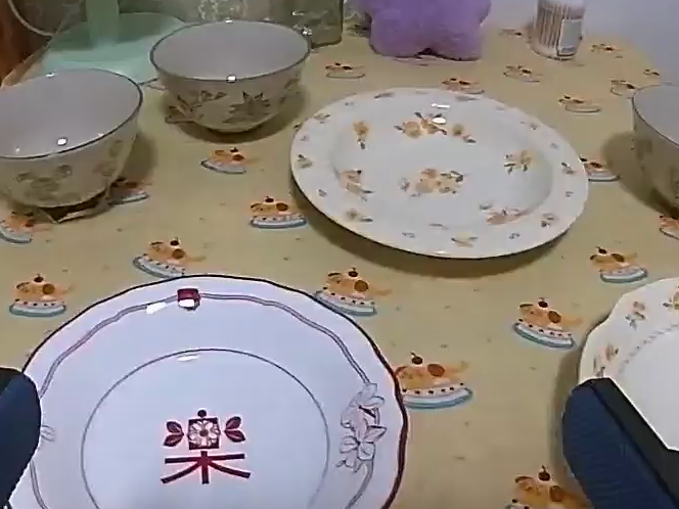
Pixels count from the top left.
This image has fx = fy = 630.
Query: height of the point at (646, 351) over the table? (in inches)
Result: About 0.6 inches
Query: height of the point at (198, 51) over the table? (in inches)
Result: About 2.1 inches
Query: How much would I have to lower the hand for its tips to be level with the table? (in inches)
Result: About 6.0 inches
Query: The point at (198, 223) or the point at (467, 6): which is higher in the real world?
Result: The point at (467, 6)
